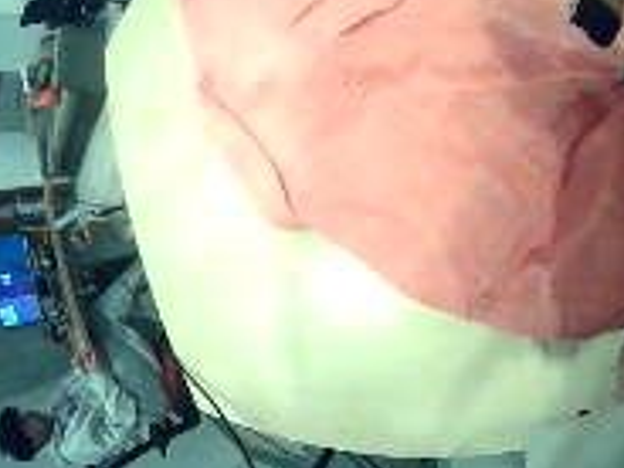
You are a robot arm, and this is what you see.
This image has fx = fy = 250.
What's the distance from my viewpoint to the surface at column 127, row 327? Use a full sentence.
The surface at column 127, row 327 is at a depth of 80.9 cm.
What's the distance from my viewpoint to the surface at column 211, row 408? Use a full sentence.
The surface at column 211, row 408 is at a depth of 33.4 cm.
What's the distance from my viewpoint to the surface at column 259, row 347? Use a full sentence.
The surface at column 259, row 347 is at a depth of 25.3 cm.
What's the distance from my viewpoint to the surface at column 412, row 412? Use a full sentence.
The surface at column 412, row 412 is at a depth of 18.1 cm.
What's the distance from my viewpoint to the surface at column 66, row 76? Use a full sentence.
The surface at column 66, row 76 is at a depth of 146.8 cm.
What's the distance from my viewpoint to the surface at column 317, row 137? Use a full sentence.
The surface at column 317, row 137 is at a depth of 17.3 cm.
